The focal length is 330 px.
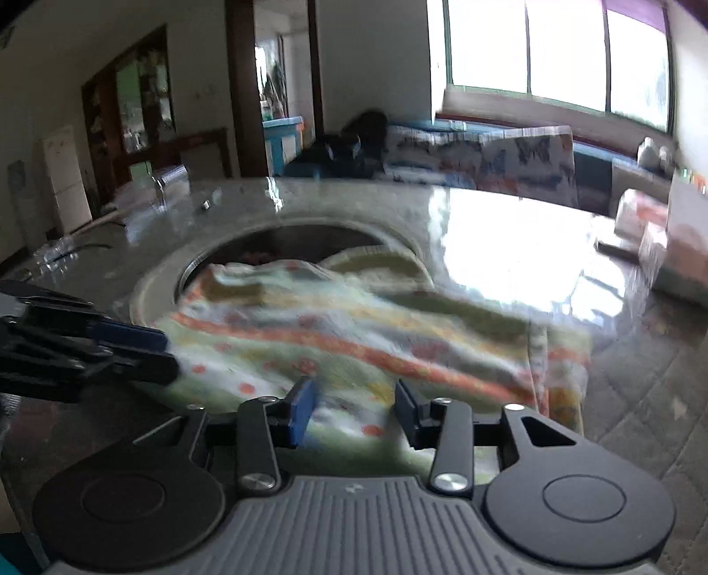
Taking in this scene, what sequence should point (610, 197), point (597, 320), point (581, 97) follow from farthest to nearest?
point (581, 97)
point (610, 197)
point (597, 320)

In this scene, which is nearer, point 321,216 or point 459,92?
point 321,216

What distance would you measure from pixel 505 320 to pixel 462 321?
0.031m

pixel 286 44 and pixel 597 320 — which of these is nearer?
pixel 597 320

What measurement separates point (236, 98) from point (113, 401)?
2836mm

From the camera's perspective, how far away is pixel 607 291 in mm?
270

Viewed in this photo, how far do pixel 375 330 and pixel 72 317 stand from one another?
7.98 inches

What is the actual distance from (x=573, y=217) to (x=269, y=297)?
1.655 feet

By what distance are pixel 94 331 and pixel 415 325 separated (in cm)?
21.0

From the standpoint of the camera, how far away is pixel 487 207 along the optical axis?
473mm

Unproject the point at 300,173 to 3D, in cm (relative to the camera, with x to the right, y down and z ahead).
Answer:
(-26.3, -64.9, 148.9)

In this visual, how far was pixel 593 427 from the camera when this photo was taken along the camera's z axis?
15.0 centimetres

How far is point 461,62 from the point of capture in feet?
6.744

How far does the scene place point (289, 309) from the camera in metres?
0.228

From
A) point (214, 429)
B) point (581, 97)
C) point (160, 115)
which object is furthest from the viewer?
point (160, 115)

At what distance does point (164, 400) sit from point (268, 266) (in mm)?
147

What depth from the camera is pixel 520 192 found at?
157.3 centimetres

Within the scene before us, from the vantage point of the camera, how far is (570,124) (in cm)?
184.8

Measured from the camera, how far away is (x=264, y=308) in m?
0.238

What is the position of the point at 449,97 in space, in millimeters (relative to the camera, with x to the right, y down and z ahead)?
(760, -1678, 2160)

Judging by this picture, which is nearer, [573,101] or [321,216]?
[321,216]

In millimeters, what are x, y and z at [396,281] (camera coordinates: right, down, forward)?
(34, -20, 266)

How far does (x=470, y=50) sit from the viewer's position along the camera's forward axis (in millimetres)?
1958
